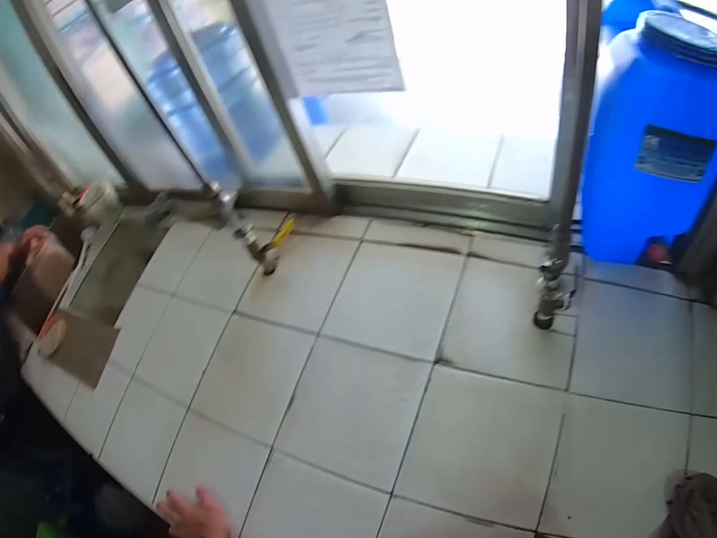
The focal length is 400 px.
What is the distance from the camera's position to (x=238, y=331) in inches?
28.15

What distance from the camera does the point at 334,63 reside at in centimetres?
56.2

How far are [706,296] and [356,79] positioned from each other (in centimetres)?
67.6

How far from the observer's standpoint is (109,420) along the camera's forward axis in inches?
27.43

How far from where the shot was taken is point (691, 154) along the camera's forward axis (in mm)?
342

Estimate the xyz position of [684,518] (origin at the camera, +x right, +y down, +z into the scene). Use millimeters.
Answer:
(398, 309, 293)

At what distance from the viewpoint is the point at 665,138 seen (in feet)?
1.127

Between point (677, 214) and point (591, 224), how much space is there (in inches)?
5.85

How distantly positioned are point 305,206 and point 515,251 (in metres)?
0.428

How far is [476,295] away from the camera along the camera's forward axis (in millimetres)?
610

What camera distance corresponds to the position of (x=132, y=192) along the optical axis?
3.632 feet

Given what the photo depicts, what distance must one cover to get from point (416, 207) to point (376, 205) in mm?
87

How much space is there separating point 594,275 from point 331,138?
71.71 inches

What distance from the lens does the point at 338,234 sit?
2.570ft

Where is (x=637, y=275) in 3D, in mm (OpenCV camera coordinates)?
(450, 0, 532)

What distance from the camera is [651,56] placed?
0.308 m

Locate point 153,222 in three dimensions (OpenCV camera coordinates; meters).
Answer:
(-0.588, -0.141, 1.023)

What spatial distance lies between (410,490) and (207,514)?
32.7 cm
